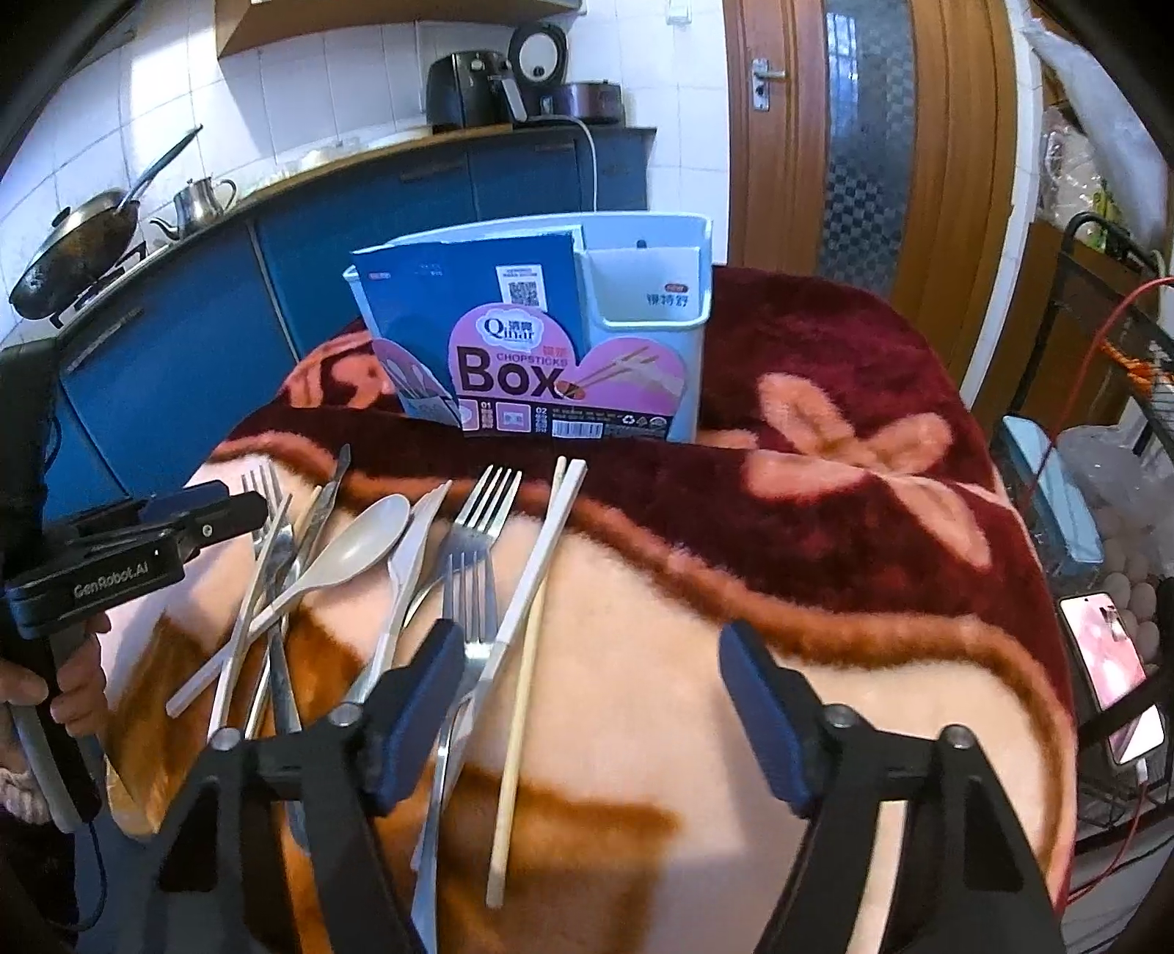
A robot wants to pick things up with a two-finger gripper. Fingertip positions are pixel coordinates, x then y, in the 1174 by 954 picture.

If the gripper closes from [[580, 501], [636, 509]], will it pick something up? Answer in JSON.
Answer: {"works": false, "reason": "finger_hits_object"}

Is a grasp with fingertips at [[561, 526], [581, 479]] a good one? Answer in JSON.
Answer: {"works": false, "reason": "finger_hits_object"}

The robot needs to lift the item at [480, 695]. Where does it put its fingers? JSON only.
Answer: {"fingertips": [[517, 555], [573, 563]]}

